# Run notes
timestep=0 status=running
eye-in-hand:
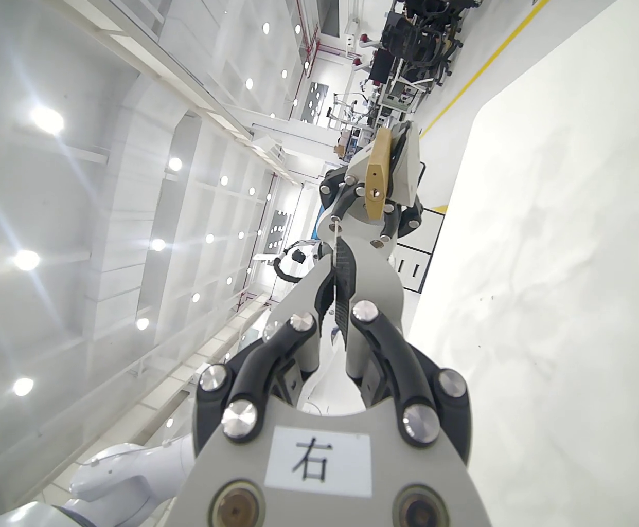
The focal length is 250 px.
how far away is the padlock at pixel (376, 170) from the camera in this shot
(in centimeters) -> 14.0
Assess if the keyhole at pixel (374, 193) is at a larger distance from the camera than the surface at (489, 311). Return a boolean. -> false
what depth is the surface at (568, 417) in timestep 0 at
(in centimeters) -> 17.6
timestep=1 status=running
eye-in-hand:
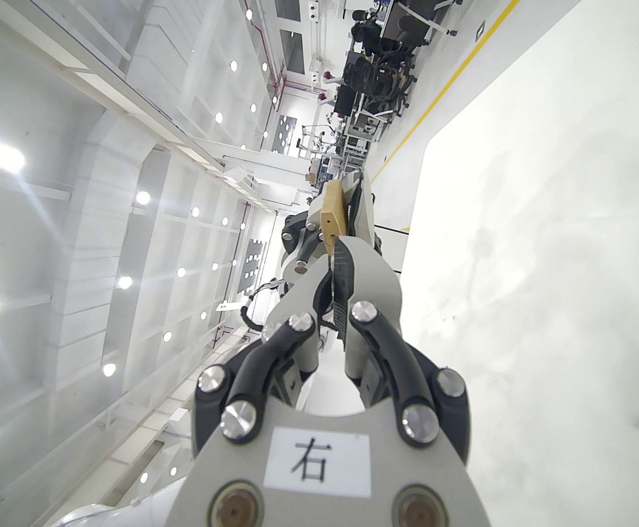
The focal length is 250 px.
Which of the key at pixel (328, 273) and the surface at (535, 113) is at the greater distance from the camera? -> surface at (535, 113)
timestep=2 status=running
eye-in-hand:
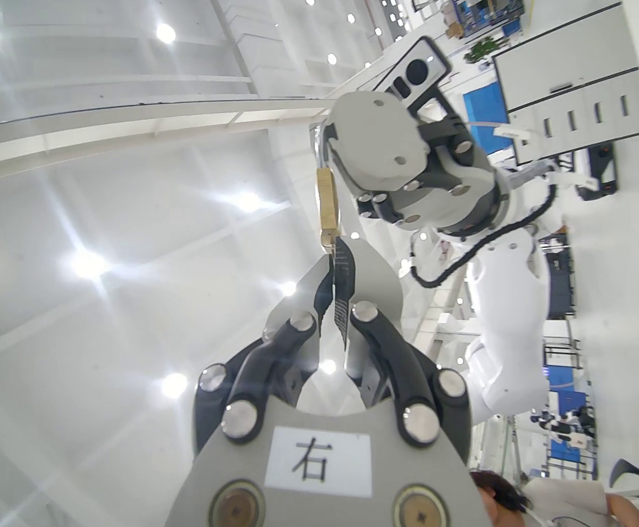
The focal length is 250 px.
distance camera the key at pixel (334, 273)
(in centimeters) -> 12.4
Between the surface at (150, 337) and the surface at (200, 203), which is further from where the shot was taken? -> surface at (200, 203)
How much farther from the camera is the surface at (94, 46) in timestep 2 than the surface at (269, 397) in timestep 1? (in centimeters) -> 218.2
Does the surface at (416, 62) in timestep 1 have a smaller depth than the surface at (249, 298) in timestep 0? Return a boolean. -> true
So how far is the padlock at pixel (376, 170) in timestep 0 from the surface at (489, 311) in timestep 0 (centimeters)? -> 27.1
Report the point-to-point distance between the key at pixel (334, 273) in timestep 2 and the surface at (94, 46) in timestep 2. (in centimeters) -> 396.9
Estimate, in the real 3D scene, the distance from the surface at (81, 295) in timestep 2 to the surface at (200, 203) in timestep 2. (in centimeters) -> 152.4
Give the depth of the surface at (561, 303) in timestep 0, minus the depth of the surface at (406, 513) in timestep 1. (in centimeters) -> 16.3
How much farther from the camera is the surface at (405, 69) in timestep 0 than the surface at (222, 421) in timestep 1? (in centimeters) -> 359.0
